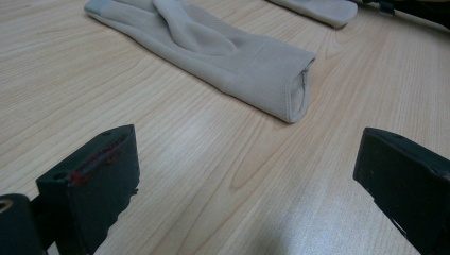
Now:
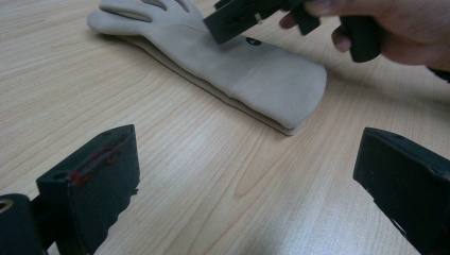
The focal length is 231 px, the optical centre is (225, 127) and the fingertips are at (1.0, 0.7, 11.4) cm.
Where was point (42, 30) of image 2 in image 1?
[28, 15]
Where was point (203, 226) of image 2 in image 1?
[196, 220]
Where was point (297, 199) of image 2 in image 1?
[297, 191]
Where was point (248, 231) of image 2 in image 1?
[245, 225]
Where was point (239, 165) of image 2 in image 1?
[235, 155]
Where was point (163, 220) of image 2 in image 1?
[154, 214]
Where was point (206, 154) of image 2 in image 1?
[200, 144]
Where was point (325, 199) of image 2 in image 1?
[326, 191]
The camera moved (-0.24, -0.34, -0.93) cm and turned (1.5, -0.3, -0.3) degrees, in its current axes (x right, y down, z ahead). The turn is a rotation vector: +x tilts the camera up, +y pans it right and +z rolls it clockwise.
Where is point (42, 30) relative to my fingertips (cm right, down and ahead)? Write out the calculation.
Same point in image 1: (28, 15)
Lens distortion: small
Without the rotation = (28, 15) rotated by (-1.5, 0.3, 0.3) degrees = (33, 22)
Disparity in x = 33 − 42 = -9 px, too small to triangulate
Depth by eye ≈ 23.9 cm
Right of the camera ≈ -19.0 cm
Down from the camera ≈ -10.2 cm
From the fingertips = (right, down, depth) − fingertips = (-19.0, -10.2, 23.9) − (1.0, 0.7, 11.4) = (-20.0, -10.9, 12.5) cm
Would the fingertips close on that exact spot? no
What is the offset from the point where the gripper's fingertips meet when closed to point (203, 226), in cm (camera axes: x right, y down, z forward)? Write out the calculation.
Same point in image 1: (196, 220)
Lens distortion: small
Without the rotation = (196, 220) rotated by (-1.5, 0.3, 0.3) degrees = (196, 227)
Disparity in x = 196 − 203 = -7 px, too small to triangulate
Depth by eye ≈ 12.7 cm
Right of the camera = (x − centre x) × depth / focal length = (203 − 225) × 12.7 / 231 = -1.2 cm
Down from the camera = (y − centre y) × depth / focal length = (226 − 127) × 12.7 / 231 = 5.4 cm
From the fingertips = (right, down, depth) − fingertips = (-1.2, 5.4, 12.7) − (1.0, 0.7, 11.4) = (-2.2, 4.7, 1.3) cm
Would the fingertips close on that exact spot? no
